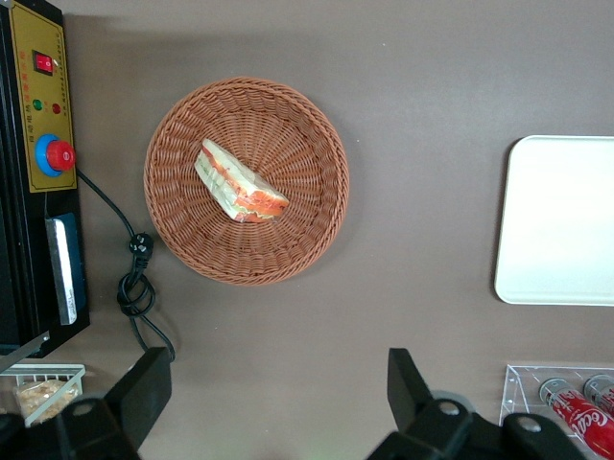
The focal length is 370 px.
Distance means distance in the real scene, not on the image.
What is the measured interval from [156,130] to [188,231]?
0.497 ft

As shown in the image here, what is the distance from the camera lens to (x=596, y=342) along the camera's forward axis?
616mm

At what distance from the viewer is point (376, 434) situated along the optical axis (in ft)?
2.156

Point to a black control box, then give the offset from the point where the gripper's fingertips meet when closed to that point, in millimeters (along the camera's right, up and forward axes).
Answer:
(39, 154), offset (-341, 158, 320)

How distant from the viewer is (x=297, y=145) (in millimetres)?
550

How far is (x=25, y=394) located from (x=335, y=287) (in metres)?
0.544

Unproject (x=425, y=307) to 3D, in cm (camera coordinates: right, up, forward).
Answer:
(19.0, -11.9, 61.1)

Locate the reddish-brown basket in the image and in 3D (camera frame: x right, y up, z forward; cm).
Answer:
[287,258], at (-3.4, -3.5, 56.1)

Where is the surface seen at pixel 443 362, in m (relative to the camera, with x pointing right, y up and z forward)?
(0.227, -0.217, 0.629)

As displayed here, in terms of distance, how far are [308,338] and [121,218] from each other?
361 mm

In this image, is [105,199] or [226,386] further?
[226,386]

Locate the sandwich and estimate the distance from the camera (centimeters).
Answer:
(240, 181), 46.3 centimeters

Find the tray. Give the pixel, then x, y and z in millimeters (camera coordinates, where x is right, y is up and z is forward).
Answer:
[562, 220], at (395, 22, 576)

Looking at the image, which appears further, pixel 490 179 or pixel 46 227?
pixel 490 179

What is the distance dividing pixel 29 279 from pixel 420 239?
1.810ft

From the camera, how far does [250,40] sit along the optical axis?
21.22 inches

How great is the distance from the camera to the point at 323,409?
65.0 centimetres

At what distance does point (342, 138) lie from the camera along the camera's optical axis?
1.845ft

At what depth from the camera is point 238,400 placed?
2.133ft

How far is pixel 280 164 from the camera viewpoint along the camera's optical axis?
0.553 m
